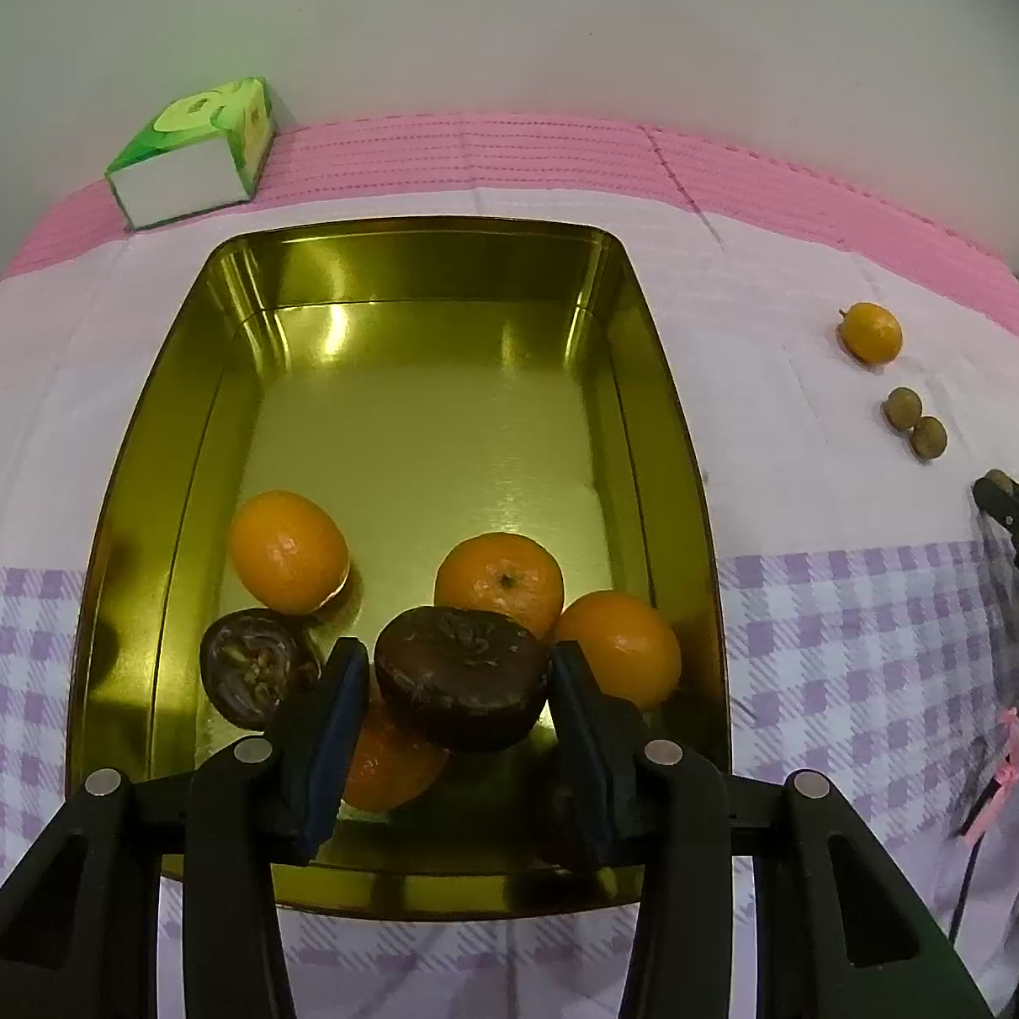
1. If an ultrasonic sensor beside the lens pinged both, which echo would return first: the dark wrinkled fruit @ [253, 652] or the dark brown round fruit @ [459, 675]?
the dark brown round fruit
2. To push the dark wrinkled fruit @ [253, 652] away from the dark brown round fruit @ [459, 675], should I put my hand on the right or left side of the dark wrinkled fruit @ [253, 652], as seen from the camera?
right
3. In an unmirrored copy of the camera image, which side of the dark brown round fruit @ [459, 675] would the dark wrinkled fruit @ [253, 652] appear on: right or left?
left
